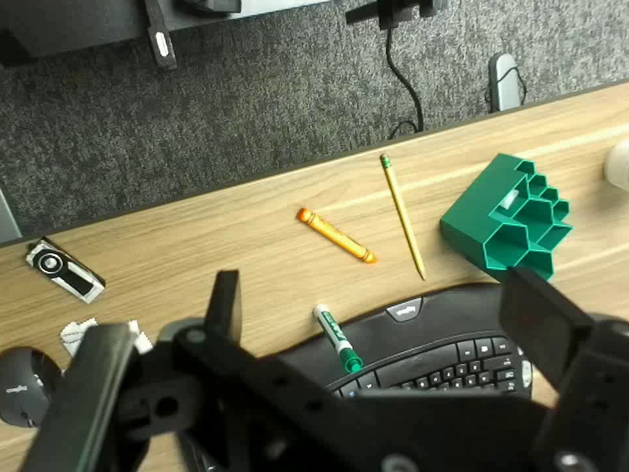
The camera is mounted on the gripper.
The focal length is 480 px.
Estimate depth: the orange crayon.
In camera coordinates, the orange crayon has a depth of 0.562 m.
Which has the larger distance to the camera, the spot at (145, 138) or the spot at (411, 385)?
Of the spot at (145, 138) and the spot at (411, 385), the one farther from the camera is the spot at (145, 138).
